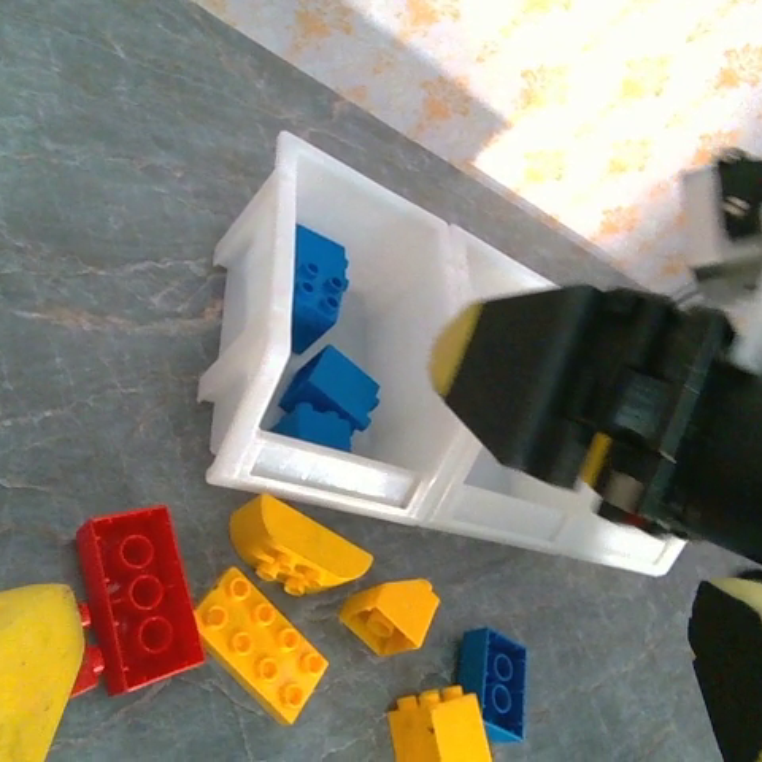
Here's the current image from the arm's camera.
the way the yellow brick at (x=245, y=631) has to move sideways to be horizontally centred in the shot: right.
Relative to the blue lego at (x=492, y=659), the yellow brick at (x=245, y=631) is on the left in the image.
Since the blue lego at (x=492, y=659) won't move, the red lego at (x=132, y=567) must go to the right in the image to meet it.
